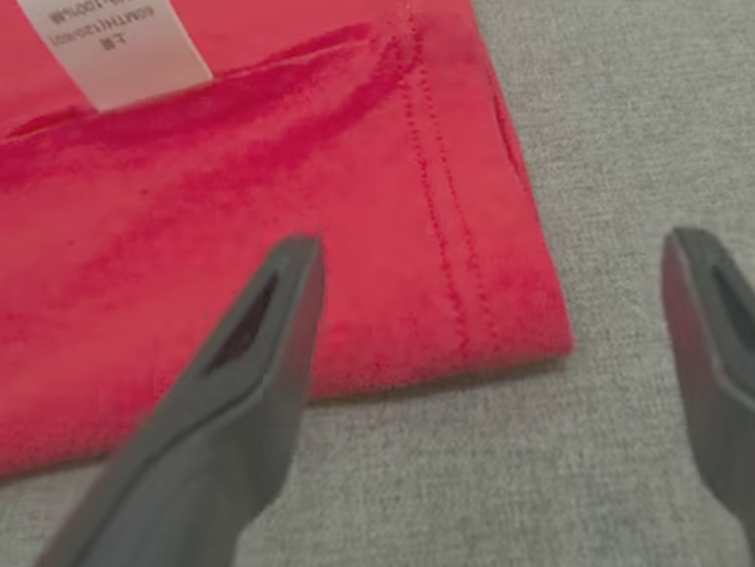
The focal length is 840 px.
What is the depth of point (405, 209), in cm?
15.8
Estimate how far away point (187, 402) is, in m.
0.080
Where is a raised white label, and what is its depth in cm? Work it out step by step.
Position in the image: (110, 33)
Edge pixels: (61, 64), (170, 1)
Size in the image = √((170 − 61)² + (64 − 1)²) = 126 px
Physical size ≈ 2.6 cm
Depth = focal length × physical size / size in the image = 840 × 2.6 / 126 = 17.3 cm
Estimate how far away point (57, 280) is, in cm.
15.5
